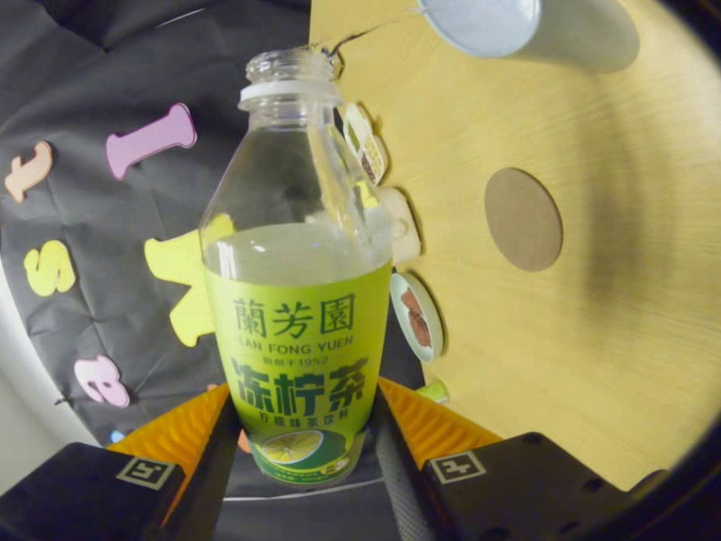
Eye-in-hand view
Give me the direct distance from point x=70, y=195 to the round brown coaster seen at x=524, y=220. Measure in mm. 1132
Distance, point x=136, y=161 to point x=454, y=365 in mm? 1018
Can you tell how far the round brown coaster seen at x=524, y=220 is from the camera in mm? 292
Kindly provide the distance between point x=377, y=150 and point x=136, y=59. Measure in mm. 819
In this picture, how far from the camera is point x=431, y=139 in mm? 416
